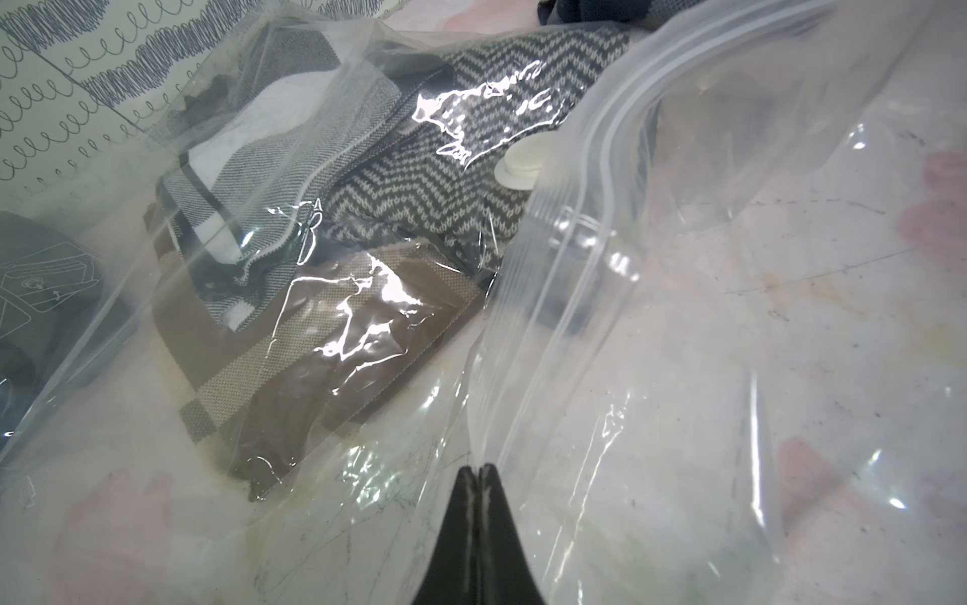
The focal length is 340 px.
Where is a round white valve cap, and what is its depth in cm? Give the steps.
Position in the image: (520, 165)
Edges: (509, 188), (533, 134)
Size in the image = √((533 - 509)² + (188 - 134)²) = 59 px
Physical size ≈ 3.7 cm
Depth = focal length · physical size / size in the image = 340 · 3.7 / 59 = 21.3 cm
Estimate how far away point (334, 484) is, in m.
0.23
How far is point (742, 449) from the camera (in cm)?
18.2
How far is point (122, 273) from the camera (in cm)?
34.7
